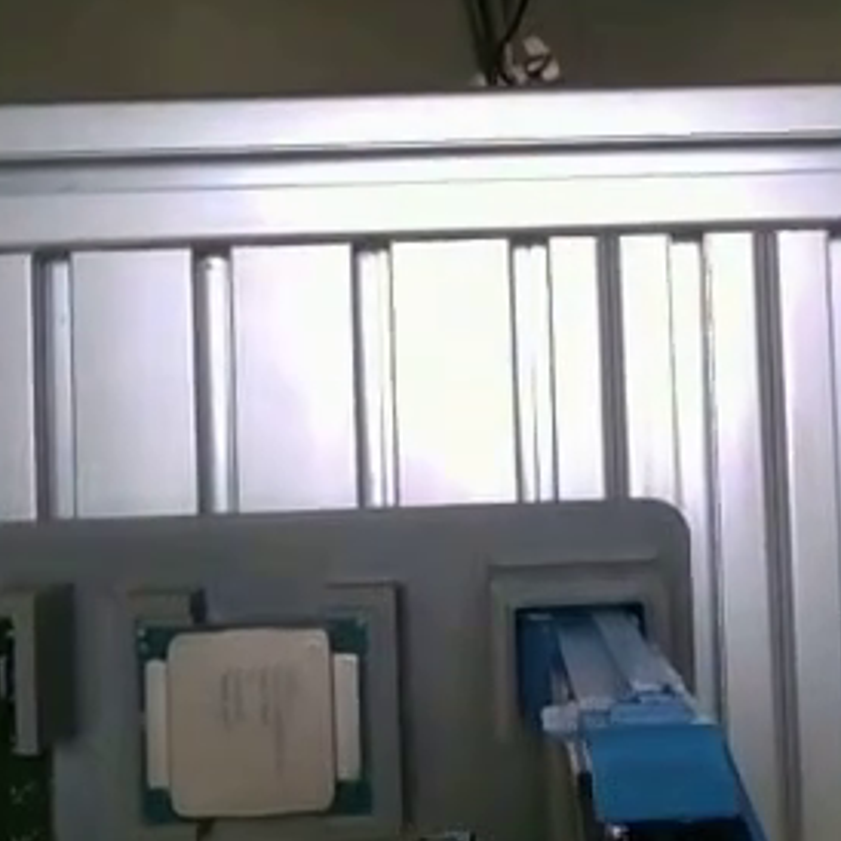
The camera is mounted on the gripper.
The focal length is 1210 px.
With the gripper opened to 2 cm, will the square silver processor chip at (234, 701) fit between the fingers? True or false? false
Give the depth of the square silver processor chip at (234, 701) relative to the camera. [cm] 27.0
